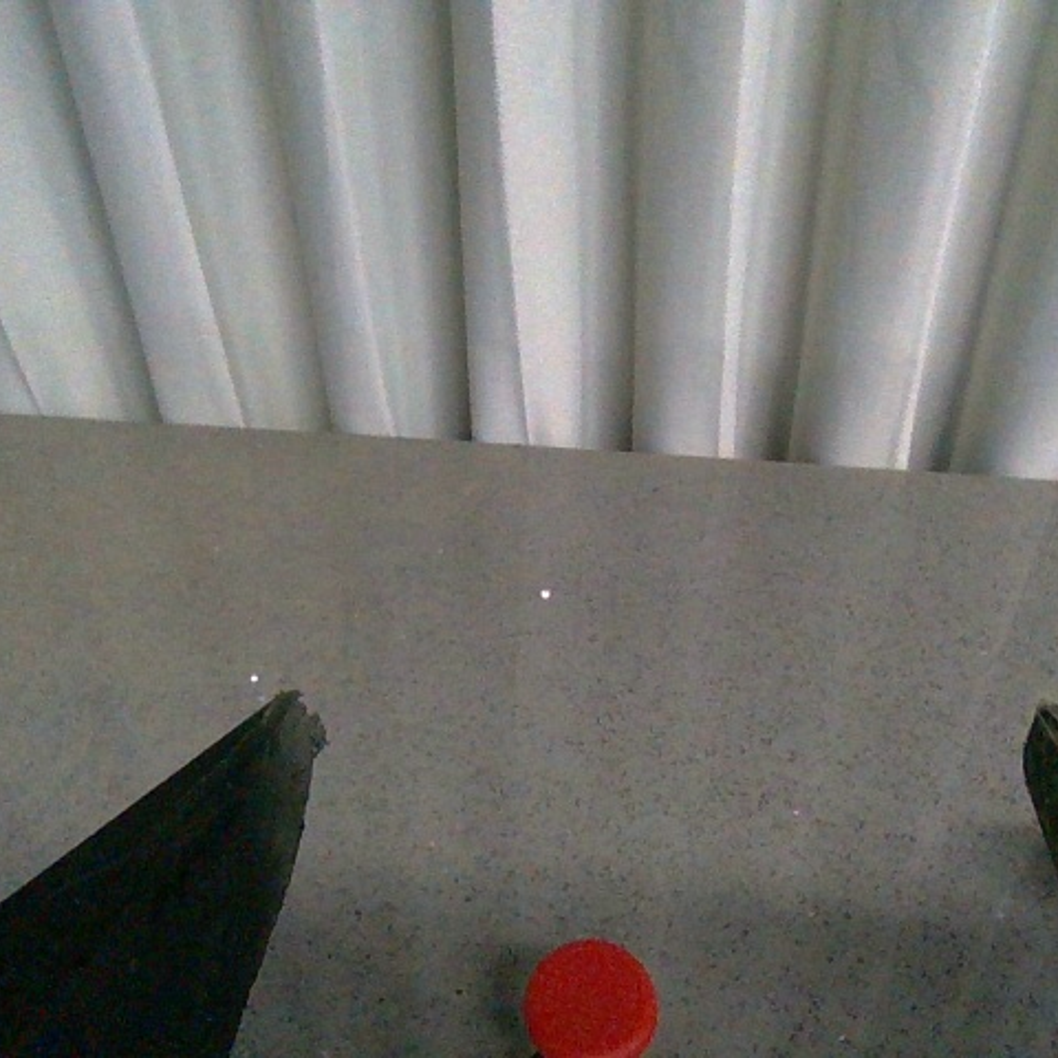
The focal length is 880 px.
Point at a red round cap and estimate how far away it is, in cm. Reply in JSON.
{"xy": [587, 999], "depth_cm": 24.6}
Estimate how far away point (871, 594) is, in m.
0.555
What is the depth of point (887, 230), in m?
0.601
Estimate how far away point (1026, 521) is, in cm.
63.8
